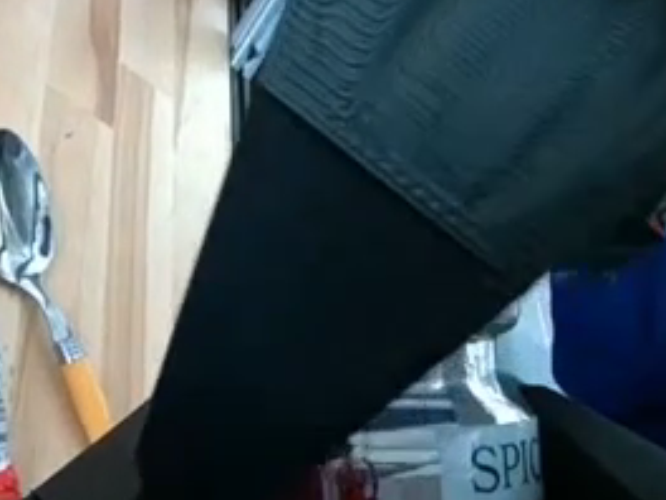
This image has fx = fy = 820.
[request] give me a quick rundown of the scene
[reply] A dark sleeve or cloth-like piece with a black section below it covers much of the view. On the left there's a light wood surface with a spoon on it, and at the bottom right a shiny clear item with a label partly reading "SPIC". Something deep blue shows at the right edge.
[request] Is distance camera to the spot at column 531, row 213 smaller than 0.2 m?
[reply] yes
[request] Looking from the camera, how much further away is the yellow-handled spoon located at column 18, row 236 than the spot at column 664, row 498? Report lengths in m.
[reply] Just about 0.247 m.
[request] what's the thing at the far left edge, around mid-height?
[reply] It's a metal spoon with a colored handle, lying on the wood surface.
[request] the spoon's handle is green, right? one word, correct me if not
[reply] Orange
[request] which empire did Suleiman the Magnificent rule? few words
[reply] The Ottoman Empire
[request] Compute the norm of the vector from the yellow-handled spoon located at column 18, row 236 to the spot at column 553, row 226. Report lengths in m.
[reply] The distance is about 0.292 m.
